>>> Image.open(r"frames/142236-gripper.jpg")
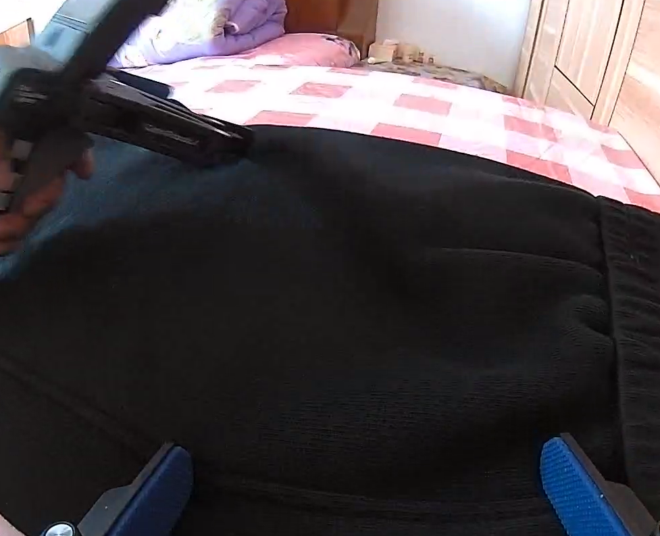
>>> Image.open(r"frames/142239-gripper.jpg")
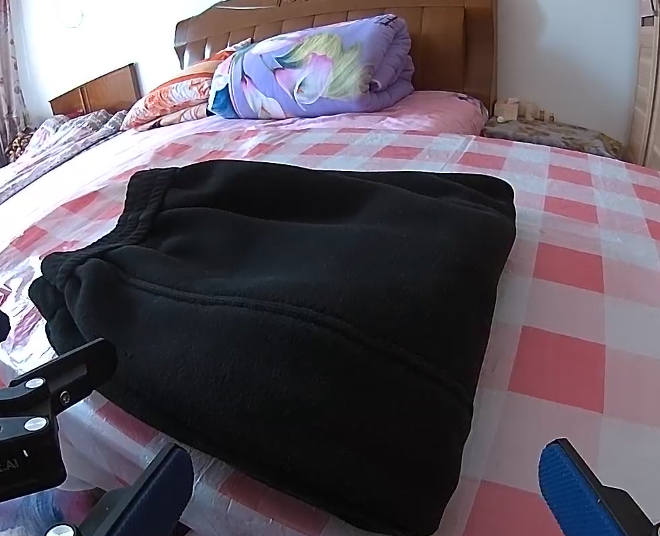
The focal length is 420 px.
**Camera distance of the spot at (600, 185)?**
Looks like 418 mm.

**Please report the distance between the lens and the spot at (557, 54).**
Approximately 1415 mm.

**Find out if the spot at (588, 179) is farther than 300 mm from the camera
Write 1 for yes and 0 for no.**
1

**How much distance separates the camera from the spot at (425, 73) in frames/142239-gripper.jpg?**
It's 1603 mm away.

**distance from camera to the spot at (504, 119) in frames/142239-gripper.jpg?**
Close to 1551 mm.

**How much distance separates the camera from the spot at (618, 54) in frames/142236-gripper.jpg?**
The spot at (618, 54) in frames/142236-gripper.jpg sits about 431 mm away.

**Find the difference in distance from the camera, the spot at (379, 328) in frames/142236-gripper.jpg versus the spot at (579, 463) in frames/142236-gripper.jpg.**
The spot at (379, 328) in frames/142236-gripper.jpg is 56 mm farther back.

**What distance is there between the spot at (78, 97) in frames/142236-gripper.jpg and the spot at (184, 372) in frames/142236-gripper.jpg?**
Estimated: 137 mm.

